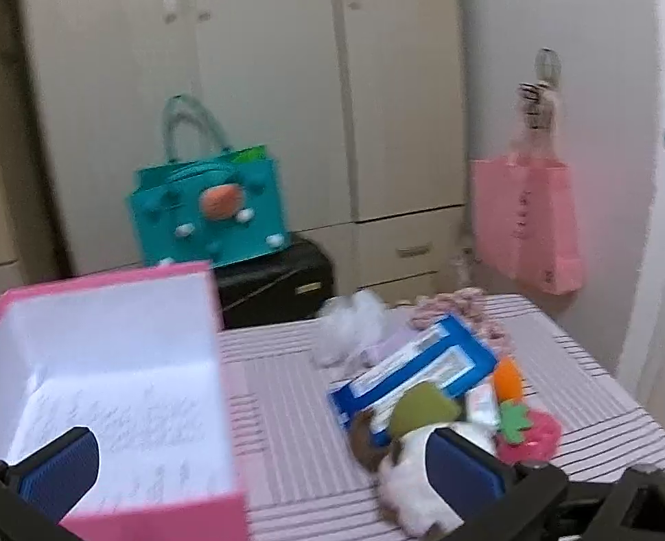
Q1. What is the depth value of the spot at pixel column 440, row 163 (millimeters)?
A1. 1346 millimeters

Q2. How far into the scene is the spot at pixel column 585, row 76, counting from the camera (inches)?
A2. 34.5 inches

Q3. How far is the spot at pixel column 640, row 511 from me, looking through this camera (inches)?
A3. 3.0 inches

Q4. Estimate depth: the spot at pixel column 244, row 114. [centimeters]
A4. 110.8 centimeters

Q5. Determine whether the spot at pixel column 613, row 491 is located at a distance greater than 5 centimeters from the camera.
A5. yes

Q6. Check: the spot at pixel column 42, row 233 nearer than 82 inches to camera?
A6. yes

